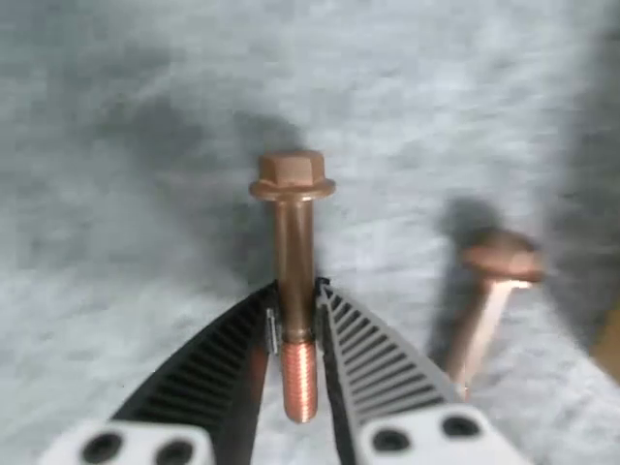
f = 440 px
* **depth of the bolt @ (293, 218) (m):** 0.106
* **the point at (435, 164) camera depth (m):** 0.123
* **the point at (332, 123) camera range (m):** 0.119
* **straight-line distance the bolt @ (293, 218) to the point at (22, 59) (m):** 0.082
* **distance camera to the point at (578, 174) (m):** 0.125
